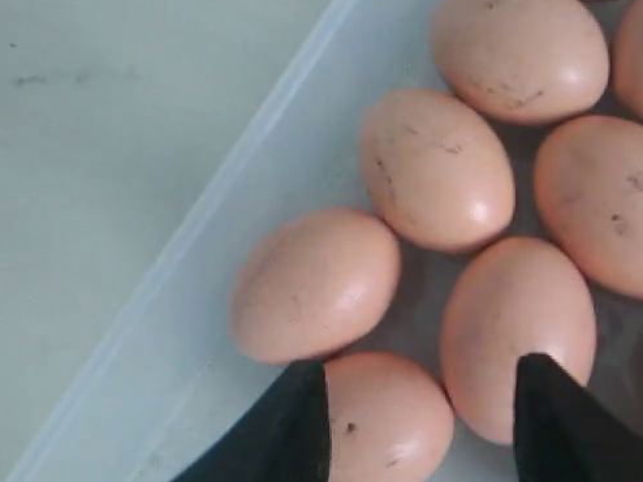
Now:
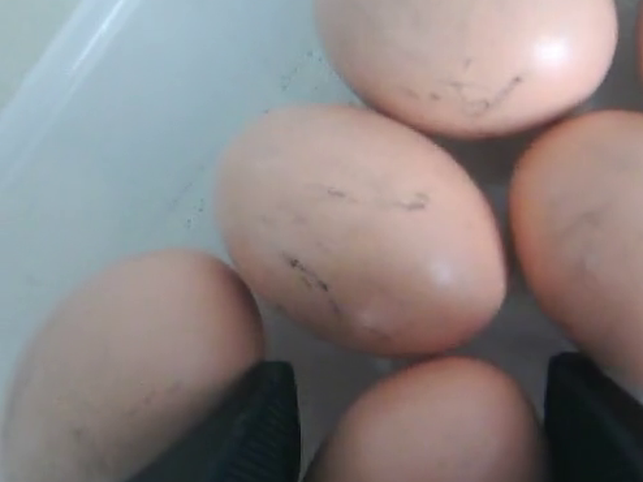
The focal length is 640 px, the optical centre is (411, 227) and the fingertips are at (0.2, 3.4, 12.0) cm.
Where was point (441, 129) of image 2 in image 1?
[491, 114]
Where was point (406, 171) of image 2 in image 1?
[456, 130]
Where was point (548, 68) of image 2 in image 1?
[561, 87]
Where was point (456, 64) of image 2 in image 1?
[507, 76]
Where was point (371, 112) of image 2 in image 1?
[453, 97]
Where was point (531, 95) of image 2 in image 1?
[549, 103]
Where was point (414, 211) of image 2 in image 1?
[450, 153]
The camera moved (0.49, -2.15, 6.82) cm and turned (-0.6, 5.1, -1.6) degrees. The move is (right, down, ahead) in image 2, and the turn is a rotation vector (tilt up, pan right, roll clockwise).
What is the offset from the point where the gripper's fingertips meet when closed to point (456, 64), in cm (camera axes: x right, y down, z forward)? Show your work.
In image 1: (507, 76)
Lens distortion: small
Corrected for the turn = (507, 76) rotated by (0.6, -5.1, 1.6) degrees = (454, 72)
Disparity in y = 72 - 64 = 8 px, too small to triangulate
Estimated depth ≈ 10.5 cm
Right of the camera = (x - centre x) × depth / focal length = (456 - 411) × 10.5 / 640 = 0.7 cm
Down from the camera = (y - centre y) × depth / focal length = (64 - 227) × 10.5 / 640 = -2.7 cm
From the fingertips = (right, down, depth) - fingertips = (0.7, -2.7, 10.5) - (0.2, 3.4, 12.0) = (0.5, -6.1, -1.5) cm
Is that point where the fingertips would close? no
